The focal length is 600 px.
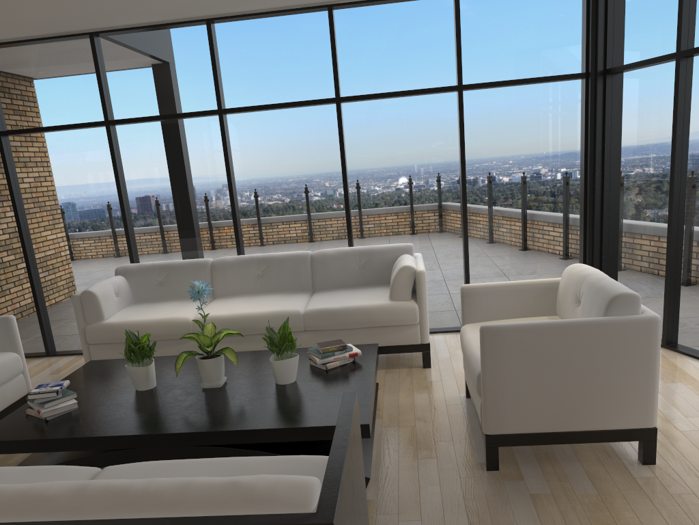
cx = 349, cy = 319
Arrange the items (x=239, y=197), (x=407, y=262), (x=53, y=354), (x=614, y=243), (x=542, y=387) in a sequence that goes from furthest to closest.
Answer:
(x=53, y=354)
(x=239, y=197)
(x=614, y=243)
(x=407, y=262)
(x=542, y=387)

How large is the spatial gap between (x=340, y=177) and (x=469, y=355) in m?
2.47

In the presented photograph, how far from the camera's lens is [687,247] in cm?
421

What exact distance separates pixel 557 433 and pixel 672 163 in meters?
2.38

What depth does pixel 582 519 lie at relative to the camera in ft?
8.37

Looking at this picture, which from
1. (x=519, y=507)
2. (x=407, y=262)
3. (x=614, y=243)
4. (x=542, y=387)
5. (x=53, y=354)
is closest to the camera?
(x=519, y=507)

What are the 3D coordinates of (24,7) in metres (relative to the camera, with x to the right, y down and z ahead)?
(-2.20, -2.12, 4.08)

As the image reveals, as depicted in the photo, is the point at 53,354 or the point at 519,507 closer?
the point at 519,507

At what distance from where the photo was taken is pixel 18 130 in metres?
5.17

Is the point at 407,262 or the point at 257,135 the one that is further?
the point at 257,135

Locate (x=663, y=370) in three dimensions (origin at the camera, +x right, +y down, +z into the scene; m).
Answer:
(2.12, 0.34, 4.07)

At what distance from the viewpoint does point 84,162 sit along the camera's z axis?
5.26 meters

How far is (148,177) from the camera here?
5246mm

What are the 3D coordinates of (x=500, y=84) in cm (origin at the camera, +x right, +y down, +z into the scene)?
(120, -187, 478)

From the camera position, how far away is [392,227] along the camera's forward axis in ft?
17.0

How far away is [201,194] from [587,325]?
3.62 m

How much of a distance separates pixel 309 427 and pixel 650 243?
3.16m

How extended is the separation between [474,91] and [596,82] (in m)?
0.93

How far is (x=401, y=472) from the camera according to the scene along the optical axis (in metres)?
3.07

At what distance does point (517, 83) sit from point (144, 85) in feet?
10.0

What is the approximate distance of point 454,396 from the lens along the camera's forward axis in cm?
394

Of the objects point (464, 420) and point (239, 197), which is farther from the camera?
point (239, 197)

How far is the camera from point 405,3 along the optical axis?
4.73 m
